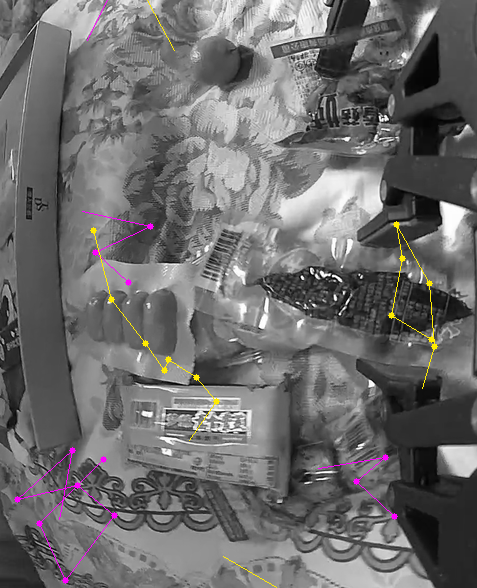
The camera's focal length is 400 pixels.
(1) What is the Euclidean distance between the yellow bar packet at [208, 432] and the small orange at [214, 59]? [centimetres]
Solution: 22.9 cm
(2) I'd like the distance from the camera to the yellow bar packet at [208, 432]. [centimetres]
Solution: 19.3 cm
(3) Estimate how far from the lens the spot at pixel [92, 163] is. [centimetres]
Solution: 25.3 cm
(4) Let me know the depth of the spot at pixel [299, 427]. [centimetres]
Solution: 18.3 cm
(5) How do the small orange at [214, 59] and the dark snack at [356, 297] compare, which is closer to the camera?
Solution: The dark snack
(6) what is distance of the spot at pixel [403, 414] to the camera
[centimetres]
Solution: 8.4 cm
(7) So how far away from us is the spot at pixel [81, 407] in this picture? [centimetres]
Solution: 24.5 cm
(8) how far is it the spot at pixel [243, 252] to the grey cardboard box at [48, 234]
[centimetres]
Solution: 15.6 cm
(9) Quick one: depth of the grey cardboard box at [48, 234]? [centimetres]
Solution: 25.3 cm
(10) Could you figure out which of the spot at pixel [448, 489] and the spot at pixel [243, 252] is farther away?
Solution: The spot at pixel [243, 252]
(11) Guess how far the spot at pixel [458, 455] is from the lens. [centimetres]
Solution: 13.4 cm
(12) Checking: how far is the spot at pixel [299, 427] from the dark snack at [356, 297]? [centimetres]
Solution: 8.0 cm
